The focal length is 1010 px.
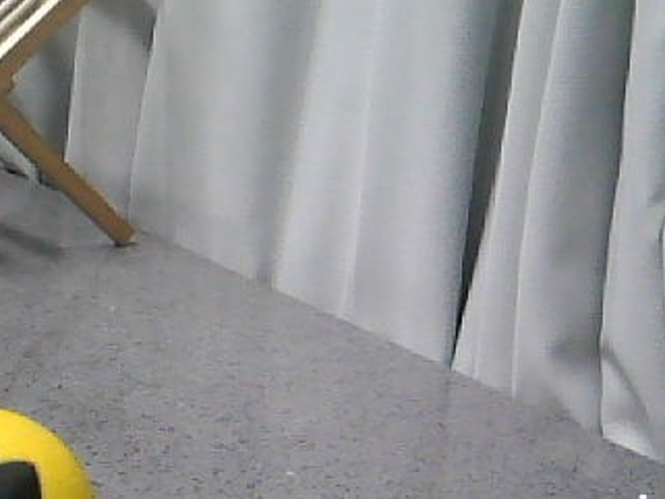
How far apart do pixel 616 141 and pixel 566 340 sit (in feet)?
0.419

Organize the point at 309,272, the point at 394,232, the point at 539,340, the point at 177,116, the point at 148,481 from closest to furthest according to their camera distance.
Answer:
the point at 148,481 → the point at 539,340 → the point at 394,232 → the point at 309,272 → the point at 177,116

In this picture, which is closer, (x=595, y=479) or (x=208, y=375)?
(x=595, y=479)

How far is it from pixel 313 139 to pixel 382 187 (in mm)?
97

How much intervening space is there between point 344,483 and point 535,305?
182mm

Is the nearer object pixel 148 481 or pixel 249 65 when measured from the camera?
pixel 148 481

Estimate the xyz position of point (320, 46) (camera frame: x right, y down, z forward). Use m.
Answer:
(-0.009, -0.157, 0.786)

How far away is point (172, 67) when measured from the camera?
2.798 feet

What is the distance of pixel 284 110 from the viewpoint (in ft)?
2.660

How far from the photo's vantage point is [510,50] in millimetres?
674

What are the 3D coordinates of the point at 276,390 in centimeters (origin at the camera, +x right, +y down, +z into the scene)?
(-3.5, 8.8, 63.2)

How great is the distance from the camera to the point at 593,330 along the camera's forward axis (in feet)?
2.067

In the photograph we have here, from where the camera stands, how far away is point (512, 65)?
67.3 cm

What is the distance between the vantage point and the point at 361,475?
1.770 feet

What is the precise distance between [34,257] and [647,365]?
19.11 inches

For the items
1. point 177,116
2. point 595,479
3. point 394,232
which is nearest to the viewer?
point 595,479

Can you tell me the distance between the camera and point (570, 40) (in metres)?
0.585

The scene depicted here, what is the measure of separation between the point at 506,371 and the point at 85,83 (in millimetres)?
489

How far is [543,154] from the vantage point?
1.993 feet

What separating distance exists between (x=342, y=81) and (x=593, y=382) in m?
0.293

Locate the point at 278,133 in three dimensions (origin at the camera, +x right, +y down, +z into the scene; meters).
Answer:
(-0.043, -0.093, 0.814)

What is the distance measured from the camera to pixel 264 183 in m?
0.822
